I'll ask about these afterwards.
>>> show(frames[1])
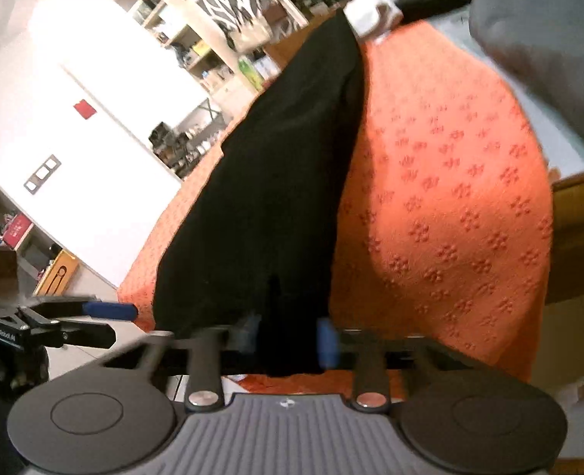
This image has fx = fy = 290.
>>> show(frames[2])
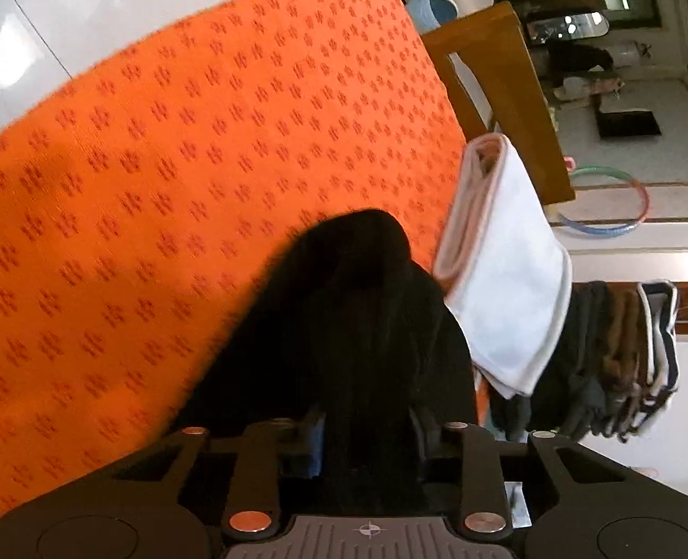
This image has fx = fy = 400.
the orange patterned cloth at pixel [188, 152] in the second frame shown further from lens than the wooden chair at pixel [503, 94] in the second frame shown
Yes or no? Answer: No.
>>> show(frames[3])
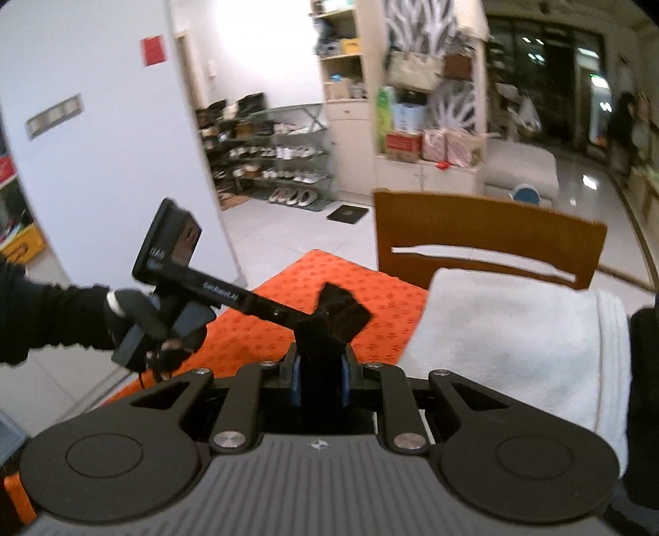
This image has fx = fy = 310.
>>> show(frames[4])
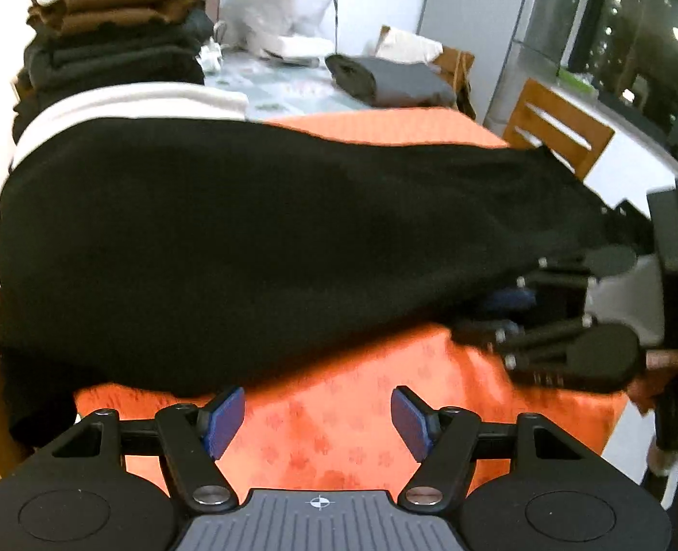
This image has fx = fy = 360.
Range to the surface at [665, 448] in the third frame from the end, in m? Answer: 0.83
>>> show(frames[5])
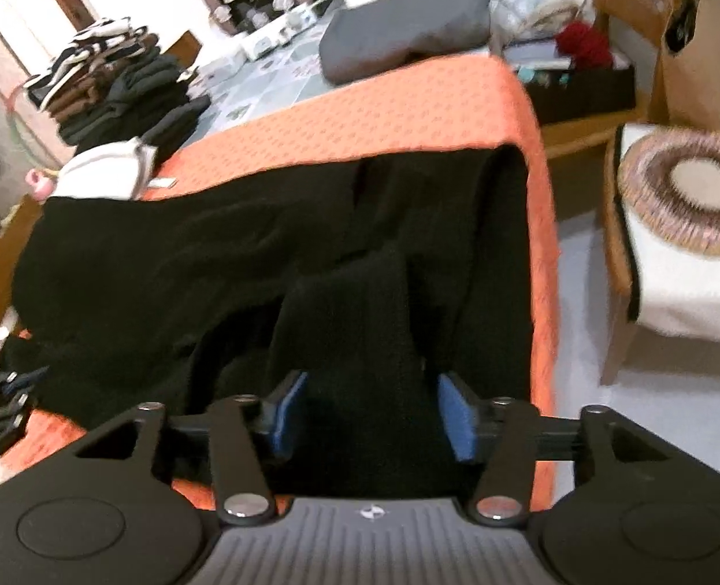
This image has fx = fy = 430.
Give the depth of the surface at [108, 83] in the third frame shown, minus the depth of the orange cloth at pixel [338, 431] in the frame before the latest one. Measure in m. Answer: 0.67
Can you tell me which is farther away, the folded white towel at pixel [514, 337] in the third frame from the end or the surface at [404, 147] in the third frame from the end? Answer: surface at [404, 147] in the third frame from the end
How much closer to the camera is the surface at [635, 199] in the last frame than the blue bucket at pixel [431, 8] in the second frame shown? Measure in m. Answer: 1.11
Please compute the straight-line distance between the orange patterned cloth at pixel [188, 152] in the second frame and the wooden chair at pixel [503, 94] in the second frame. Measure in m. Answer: 0.53
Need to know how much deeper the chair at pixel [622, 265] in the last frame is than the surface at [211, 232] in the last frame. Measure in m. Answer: 0.18
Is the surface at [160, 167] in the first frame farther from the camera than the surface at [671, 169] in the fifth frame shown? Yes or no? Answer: Yes.
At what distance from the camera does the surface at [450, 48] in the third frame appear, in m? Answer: 1.55
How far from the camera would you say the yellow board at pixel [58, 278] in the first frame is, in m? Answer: 1.01
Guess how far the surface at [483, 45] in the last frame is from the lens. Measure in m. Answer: 0.49
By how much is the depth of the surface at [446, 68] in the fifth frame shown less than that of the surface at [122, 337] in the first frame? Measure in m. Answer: 0.73
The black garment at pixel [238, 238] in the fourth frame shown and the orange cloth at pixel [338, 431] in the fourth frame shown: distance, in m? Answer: 0.14
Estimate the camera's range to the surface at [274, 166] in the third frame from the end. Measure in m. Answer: 2.73
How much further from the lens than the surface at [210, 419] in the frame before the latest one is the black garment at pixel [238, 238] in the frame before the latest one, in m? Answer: 0.14
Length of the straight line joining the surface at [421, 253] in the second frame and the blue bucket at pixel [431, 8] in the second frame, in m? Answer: 2.02
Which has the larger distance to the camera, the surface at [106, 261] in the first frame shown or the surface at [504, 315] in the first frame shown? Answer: surface at [106, 261] in the first frame shown
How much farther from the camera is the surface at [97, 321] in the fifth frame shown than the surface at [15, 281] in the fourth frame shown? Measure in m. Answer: 0.29
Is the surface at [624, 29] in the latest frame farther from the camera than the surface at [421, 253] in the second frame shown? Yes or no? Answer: Yes.
